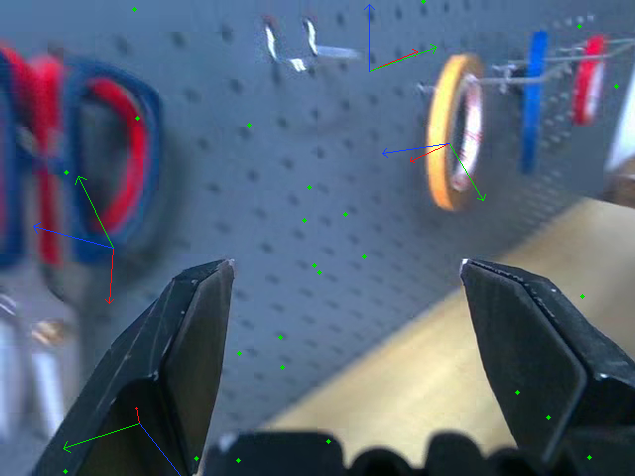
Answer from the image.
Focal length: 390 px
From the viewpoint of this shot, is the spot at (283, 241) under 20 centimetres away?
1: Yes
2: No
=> 2
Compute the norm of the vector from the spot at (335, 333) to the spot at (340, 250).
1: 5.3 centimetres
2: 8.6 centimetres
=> 2
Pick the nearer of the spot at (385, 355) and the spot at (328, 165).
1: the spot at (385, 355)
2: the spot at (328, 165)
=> 2
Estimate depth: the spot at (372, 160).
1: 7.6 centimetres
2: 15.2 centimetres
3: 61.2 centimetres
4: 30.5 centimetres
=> 4
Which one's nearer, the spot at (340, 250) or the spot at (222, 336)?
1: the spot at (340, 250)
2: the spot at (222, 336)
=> 2
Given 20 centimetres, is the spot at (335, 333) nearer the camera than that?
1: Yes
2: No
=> 2
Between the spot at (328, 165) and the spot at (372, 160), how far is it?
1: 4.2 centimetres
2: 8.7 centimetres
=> 1
